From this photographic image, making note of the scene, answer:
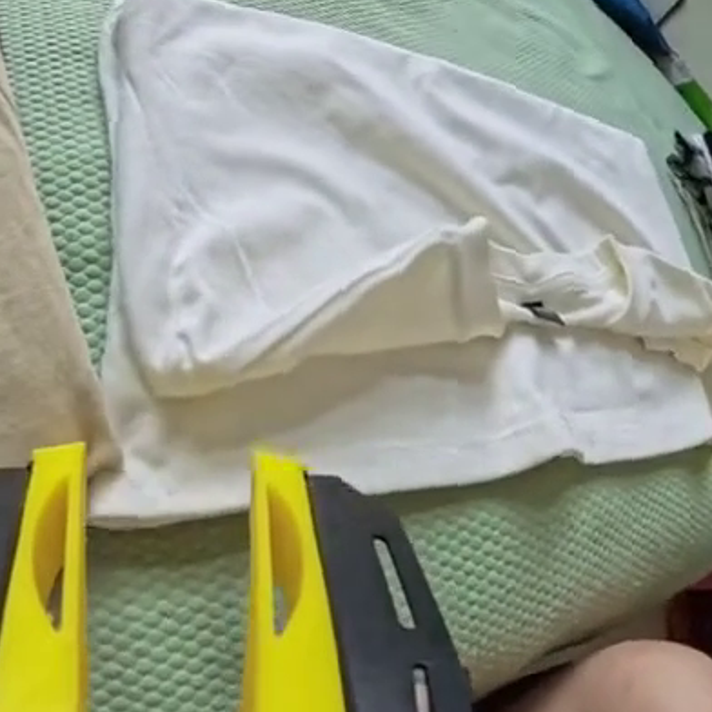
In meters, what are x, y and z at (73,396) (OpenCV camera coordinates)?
(-0.092, 0.011, 0.152)

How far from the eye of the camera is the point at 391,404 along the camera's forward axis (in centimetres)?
25.0

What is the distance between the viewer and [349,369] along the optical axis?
0.246 metres

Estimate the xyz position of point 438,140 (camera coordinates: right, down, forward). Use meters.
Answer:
(0.065, -0.152, 0.364)

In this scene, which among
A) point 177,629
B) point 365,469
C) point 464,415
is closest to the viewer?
point 177,629

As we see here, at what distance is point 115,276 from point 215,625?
0.508 feet

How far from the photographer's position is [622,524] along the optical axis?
1.025ft

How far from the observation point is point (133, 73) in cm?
25.2

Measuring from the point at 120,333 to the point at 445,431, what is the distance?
0.530ft

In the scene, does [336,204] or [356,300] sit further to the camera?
[336,204]

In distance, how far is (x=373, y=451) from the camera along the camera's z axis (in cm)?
23.6

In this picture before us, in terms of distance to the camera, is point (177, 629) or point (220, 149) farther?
point (220, 149)

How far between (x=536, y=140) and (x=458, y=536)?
34.8cm

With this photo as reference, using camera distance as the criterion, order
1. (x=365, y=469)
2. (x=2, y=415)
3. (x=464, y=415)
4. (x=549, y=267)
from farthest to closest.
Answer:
(x=549, y=267) → (x=464, y=415) → (x=365, y=469) → (x=2, y=415)

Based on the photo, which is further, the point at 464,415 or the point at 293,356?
the point at 464,415

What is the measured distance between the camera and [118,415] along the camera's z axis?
18.5 cm

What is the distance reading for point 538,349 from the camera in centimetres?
32.1

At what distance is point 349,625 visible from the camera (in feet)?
0.256

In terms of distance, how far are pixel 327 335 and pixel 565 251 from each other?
232 mm

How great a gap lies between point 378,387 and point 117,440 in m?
0.127

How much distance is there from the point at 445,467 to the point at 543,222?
0.224 meters

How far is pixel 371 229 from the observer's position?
0.955ft

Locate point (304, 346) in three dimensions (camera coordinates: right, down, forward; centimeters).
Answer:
(-2.3, -0.5, 23.7)
